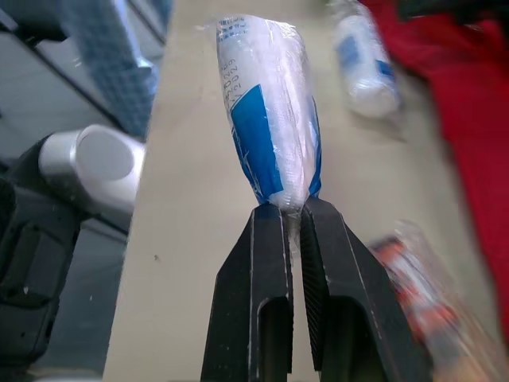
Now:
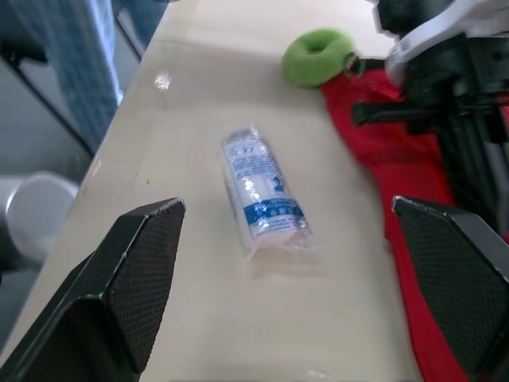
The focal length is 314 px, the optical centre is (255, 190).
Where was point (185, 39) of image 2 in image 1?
out of view
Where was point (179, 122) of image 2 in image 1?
hidden
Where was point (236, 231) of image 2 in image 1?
hidden
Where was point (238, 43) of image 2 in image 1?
out of view
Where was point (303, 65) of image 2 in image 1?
out of view
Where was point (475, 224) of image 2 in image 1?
on the gripper
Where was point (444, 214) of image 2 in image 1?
on the gripper
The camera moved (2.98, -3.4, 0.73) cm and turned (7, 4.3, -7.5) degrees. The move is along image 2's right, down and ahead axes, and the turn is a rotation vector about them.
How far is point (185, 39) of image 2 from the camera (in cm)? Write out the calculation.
Match in image 1: out of view, so can't triangulate
Depth by eye ≈ 30.6 cm
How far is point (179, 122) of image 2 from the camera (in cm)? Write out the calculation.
Match in image 1: hidden, so can't triangulate
Depth by eye ≈ 23.1 cm
